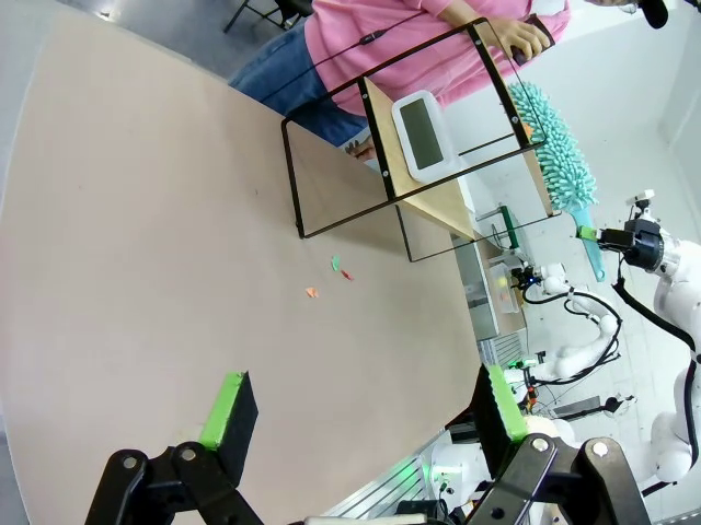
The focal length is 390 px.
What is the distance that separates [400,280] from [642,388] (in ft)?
11.946

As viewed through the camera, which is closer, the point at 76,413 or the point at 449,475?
the point at 76,413

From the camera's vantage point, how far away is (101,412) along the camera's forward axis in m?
0.245

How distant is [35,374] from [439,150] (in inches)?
20.43

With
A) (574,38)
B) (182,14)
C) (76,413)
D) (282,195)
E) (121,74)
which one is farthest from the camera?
(574,38)

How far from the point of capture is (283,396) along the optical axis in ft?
1.408

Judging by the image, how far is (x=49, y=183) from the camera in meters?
0.250

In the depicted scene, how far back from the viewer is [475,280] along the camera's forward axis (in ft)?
7.601

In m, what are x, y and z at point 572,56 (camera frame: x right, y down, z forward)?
(1.553, -1.648, 2.246)

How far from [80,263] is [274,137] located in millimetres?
378

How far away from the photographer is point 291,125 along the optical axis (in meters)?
0.620

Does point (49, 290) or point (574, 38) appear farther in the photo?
point (574, 38)

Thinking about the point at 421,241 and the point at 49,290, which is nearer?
the point at 49,290

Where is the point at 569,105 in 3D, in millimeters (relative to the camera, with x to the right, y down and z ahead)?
(1834, -1547, 2872)

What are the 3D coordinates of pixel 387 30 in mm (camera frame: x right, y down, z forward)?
(55, -487, 653)

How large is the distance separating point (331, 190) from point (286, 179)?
122 millimetres

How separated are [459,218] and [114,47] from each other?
660 millimetres

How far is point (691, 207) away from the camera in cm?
292.2

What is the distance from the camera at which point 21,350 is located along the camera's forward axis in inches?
7.93

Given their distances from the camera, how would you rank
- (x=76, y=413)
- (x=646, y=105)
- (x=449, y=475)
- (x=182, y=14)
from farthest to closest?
1. (x=646, y=105)
2. (x=182, y=14)
3. (x=449, y=475)
4. (x=76, y=413)

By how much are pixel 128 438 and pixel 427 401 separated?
60.9cm

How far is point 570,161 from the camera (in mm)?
615

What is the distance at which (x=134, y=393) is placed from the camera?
0.276 metres
